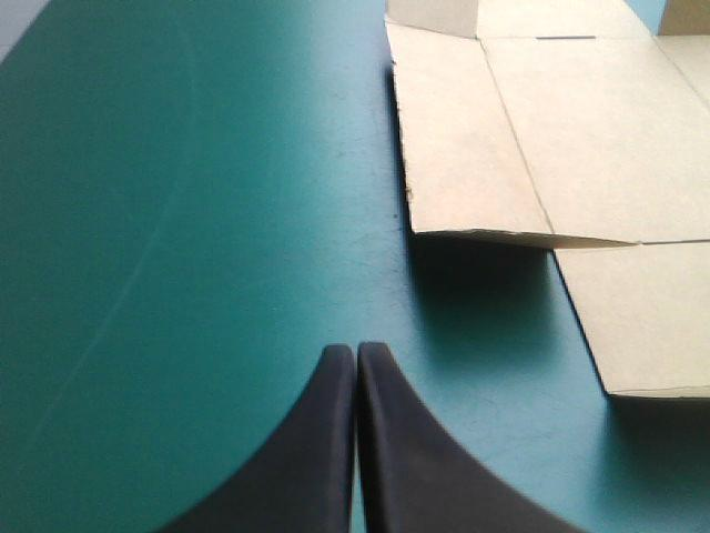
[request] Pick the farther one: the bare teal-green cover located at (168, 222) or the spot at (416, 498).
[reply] the bare teal-green cover located at (168, 222)
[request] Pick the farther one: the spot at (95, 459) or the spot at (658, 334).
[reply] the spot at (658, 334)
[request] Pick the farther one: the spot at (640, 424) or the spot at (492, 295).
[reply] the spot at (492, 295)
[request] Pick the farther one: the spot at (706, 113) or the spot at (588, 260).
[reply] the spot at (706, 113)
